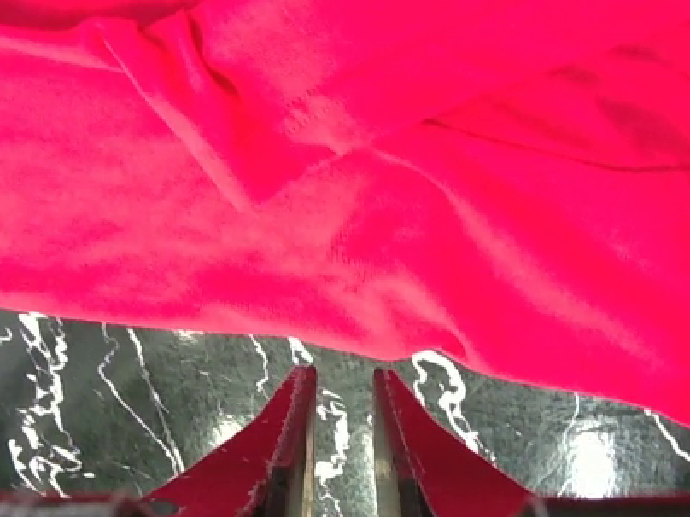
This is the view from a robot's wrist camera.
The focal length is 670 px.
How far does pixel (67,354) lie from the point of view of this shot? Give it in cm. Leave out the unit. 30.5
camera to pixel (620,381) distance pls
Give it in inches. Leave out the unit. 8.7
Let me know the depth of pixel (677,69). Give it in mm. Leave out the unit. 178
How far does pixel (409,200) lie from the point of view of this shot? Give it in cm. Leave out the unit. 21.4
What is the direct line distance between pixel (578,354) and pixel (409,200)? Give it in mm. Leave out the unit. 77
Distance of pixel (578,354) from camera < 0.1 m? no
